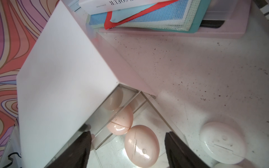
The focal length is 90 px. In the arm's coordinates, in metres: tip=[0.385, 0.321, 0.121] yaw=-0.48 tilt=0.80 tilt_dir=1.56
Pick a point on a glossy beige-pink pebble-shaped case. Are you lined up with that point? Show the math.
Glossy beige-pink pebble-shaped case: at (142, 145)
Where the gripper would land, going straight down: (142, 130)
Gap right in the image ≈ 0.001 m
Gap up in the image ≈ -0.017 m
Image right, in the arm's axes = (cos(yaw), sin(yaw)) = (cos(-0.48), sin(-0.48)) = (0.887, -0.462)
Image up, in the arm's axes = (-sin(yaw), cos(yaw)) = (0.462, 0.887)
Move = gap right × image right + gap up × image up = 0.001 × (0.887, -0.462) + (-0.017) × (0.462, 0.887) = (-0.007, -0.016) m
Target = tip + move = (0.385, 0.321) + (-0.007, -0.016) = (0.378, 0.305) m
Distance to move = √((-0.007)² + (-0.016)²) = 0.017 m
Lined up (within 0.02 m)? 0.017 < 0.02, so yes
